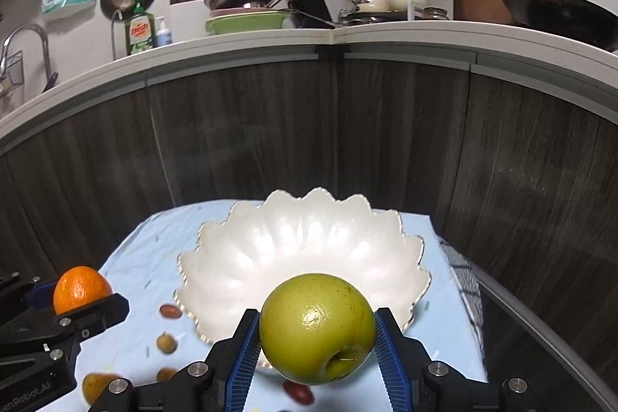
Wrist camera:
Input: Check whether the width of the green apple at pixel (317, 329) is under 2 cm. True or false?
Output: False.
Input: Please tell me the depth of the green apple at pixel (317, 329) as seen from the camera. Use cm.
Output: 9.4 cm.
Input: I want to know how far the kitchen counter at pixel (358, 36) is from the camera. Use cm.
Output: 45.9 cm.
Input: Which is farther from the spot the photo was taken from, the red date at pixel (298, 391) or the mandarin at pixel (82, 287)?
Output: The red date.
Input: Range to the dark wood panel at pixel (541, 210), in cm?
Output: 28.9 cm.
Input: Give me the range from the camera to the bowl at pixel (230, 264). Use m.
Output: 0.368 m.
